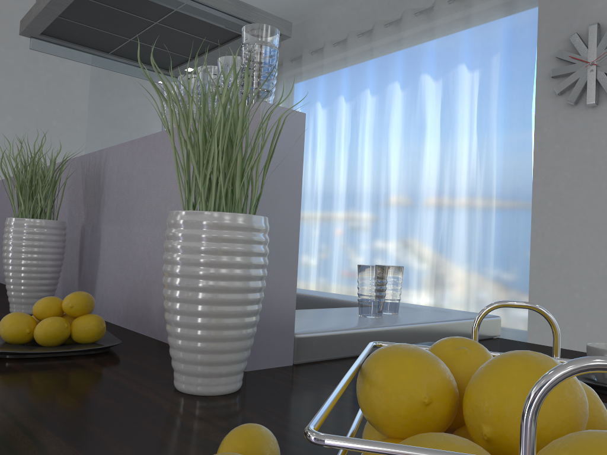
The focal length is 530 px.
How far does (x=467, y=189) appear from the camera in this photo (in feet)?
12.6

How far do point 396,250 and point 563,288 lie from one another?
4.44 ft

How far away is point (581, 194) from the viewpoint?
3.22m

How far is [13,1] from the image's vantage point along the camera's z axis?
3.68 m

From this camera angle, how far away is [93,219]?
56.3 inches

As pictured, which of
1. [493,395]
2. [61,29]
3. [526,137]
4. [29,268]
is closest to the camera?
[493,395]

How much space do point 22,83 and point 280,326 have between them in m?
3.62

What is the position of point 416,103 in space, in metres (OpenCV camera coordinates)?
(0.93, -1.02, 4.32)

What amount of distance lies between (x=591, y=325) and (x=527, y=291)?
47 centimetres

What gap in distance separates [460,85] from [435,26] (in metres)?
0.55

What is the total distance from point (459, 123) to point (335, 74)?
1.54m

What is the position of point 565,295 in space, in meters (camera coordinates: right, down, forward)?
(1.62, 0.42, 3.25)

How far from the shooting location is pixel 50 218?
1.40 m

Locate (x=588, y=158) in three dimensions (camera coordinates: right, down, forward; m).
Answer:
(1.74, -0.42, 3.20)

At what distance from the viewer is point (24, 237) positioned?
4.34 ft

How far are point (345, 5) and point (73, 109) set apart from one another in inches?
109

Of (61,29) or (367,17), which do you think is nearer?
(61,29)

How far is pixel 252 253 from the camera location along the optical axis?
0.71m

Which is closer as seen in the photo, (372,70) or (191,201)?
(191,201)

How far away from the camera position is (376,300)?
1187 millimetres

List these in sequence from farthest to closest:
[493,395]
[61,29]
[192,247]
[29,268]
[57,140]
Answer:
[57,140] → [61,29] → [29,268] → [192,247] → [493,395]

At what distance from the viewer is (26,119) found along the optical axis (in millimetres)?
3729

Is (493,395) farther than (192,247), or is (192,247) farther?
(192,247)
